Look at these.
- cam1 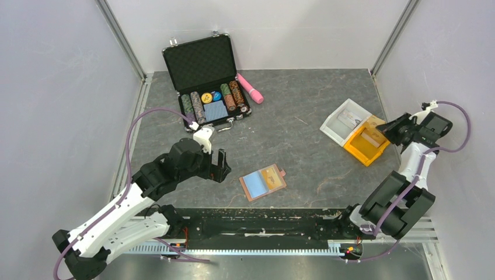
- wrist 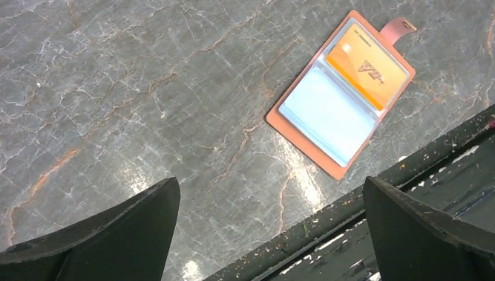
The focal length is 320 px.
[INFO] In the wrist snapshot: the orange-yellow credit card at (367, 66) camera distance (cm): 34
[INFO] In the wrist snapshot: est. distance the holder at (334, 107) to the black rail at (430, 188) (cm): 16
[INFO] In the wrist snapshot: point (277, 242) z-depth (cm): 33
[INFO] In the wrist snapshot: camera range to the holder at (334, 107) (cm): 33
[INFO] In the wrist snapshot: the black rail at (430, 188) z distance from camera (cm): 36
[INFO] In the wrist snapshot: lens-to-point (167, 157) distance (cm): 31
